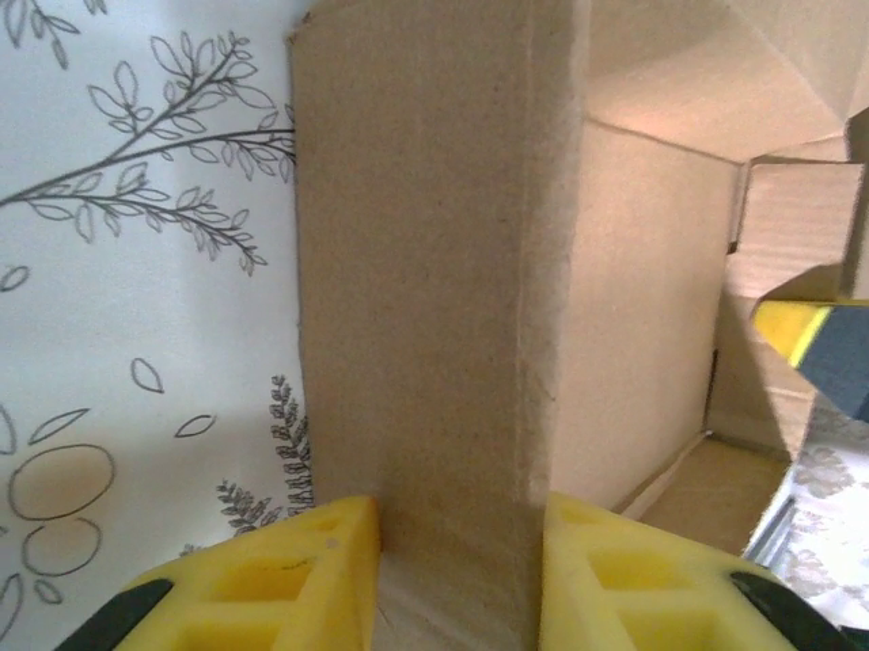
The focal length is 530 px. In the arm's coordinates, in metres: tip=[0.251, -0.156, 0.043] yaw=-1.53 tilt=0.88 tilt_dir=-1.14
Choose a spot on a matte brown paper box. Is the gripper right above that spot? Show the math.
Matte brown paper box: at (496, 358)
Where the gripper would land: (341, 472)
Error right in the picture ≈ -0.008 m, ignoring height (the point only appears right of the landing spot because of the viewpoint)
Error up in the picture ≈ 0.033 m
Picture right, in the arm's axes = (cos(yaw), sin(yaw)) = (cos(-1.53), sin(-1.53)) = (0.041, -0.999)
Picture up, in the arm's axes = (-sin(yaw), cos(yaw)) = (0.999, 0.041)
Move = error right · picture right + error up · picture up = -0.008 · (0.041, -0.999) + 0.033 · (0.999, 0.041) = (0.033, 0.009) m
New position = tip + move = (0.251, -0.156) + (0.033, 0.009) = (0.284, -0.147) m
Distance to move = √(0.033² + 0.009²) = 0.034 m
Lined up (within 0.02 m)? 0.034 ≥ 0.02, so no
